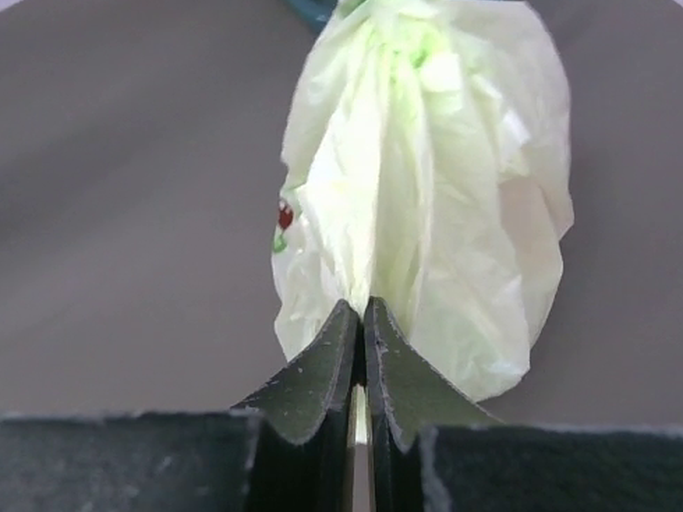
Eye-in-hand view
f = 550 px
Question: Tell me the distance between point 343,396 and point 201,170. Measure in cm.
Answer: 42.0 cm.

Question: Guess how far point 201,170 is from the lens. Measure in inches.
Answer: 18.9 in.

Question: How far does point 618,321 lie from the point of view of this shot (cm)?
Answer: 38.1 cm.

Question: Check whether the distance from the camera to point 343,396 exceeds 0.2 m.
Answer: No.

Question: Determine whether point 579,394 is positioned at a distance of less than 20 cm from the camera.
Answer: No.

